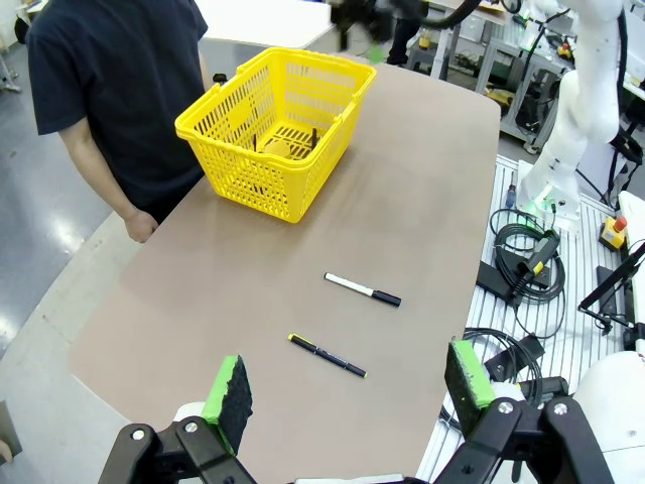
**Estimate the camera's range to the spot at <279, 107>. Give it in centimetres.**
83.0 cm.

**Looking at this photo, what's the depth of the spot at <23, 336>? Give it in centimetres.**
137.2 cm.

**Find out if the spot at <233, 306> is farther than 90 cm from the camera
(yes/no)**
No.

